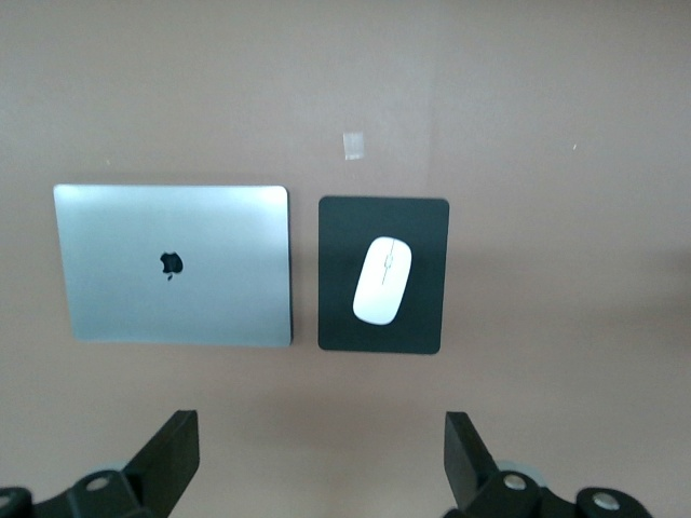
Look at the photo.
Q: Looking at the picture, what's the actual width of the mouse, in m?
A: The breadth of the mouse is about 0.06 metres.
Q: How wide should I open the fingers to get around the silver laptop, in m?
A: Edge to edge, the silver laptop spans 0.21 metres.
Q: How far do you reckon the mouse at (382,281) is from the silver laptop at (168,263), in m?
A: Between the mouse at (382,281) and the silver laptop at (168,263), the distance is 0.28 metres.
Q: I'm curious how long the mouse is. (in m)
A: The span of the mouse along its longest direction is 0.11 metres.
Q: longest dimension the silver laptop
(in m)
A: At its longest, the silver laptop measures roughly 0.31 metres.
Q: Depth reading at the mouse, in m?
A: The camera is separated from the mouse by 0.53 metres.
